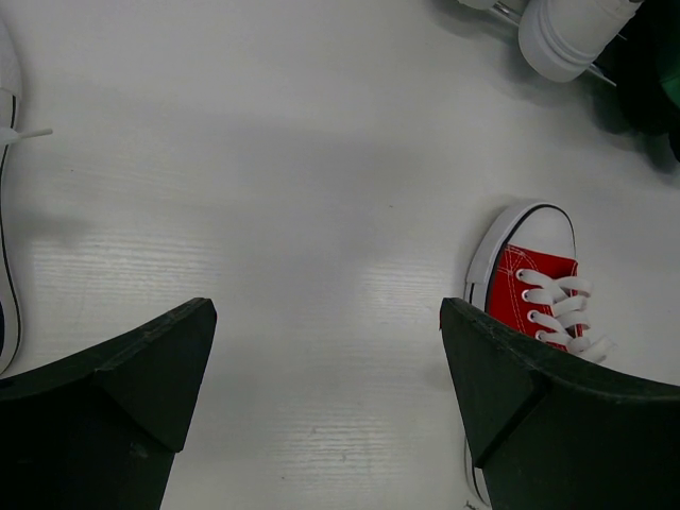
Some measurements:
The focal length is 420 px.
pixel (28, 394) depth from viewpoint (inches): 2.6
camera-to-pixel (548, 372) distance (inches): 3.1
camera depth of pixel (437, 62) (inches): 14.5
